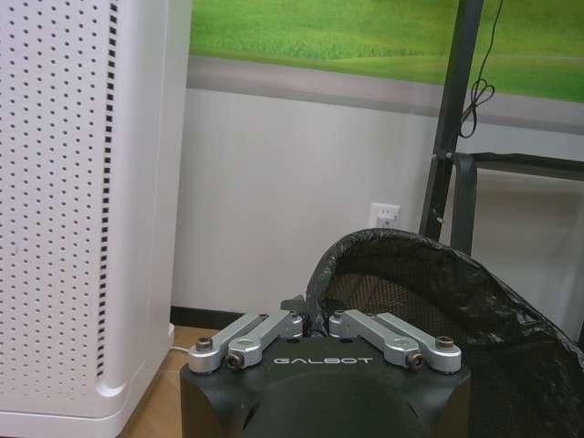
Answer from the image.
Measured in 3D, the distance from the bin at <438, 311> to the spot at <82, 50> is 518 mm.
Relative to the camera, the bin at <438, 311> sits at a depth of 289 mm.
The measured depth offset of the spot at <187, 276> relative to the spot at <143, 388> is 391 mm.
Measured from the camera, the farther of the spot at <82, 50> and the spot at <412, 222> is the spot at <412, 222>.
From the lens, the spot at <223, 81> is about 971 mm away.
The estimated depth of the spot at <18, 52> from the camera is 458 mm.
